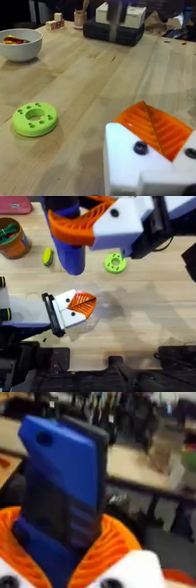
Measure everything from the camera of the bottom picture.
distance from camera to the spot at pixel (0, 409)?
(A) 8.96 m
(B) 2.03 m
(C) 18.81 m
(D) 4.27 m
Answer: (D) 4.27 m
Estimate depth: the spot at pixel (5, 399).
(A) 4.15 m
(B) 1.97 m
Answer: (A) 4.15 m
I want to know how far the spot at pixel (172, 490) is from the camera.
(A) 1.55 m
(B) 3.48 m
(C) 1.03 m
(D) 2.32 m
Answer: (D) 2.32 m
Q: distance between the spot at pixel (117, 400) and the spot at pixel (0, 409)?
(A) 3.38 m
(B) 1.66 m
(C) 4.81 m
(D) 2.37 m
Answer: (B) 1.66 m
